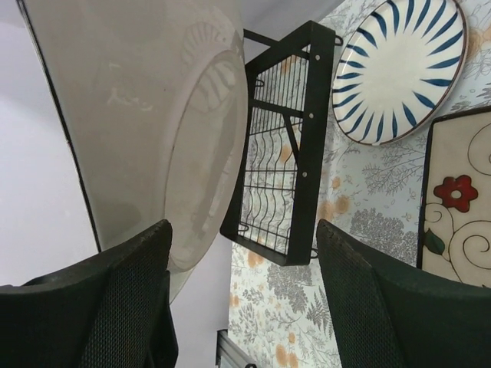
**In an unaltered print of this photo, which half, right or left, should you tell a friend to check for the part of the flower-painted square plate at (454, 252)?**
Right.

**Would the part of the flower-painted square plate at (454, 252) be in the half of this photo touching the neighbouring image if the neighbour went on the left?**
No.

